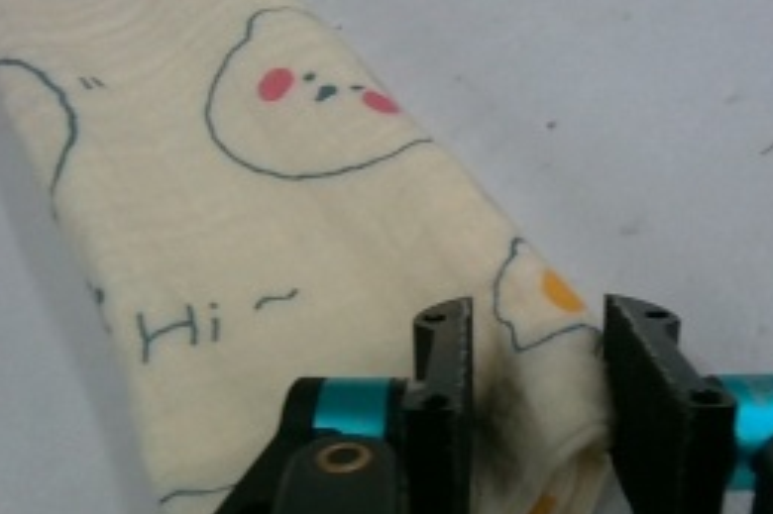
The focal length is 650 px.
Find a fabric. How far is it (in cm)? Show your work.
Pixel: (275, 218)
Opposite edges: (128, 374), (407, 120)
Size in the image = √((407 - 128)² + (374 - 120)²) = 377 px
Physical size ≈ 7.6 cm
Distance = focal length × physical size / size in the image = 650 × 7.6 / 377 = 13.1 cm
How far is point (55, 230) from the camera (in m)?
0.153
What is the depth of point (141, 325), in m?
0.122
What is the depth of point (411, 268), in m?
0.117
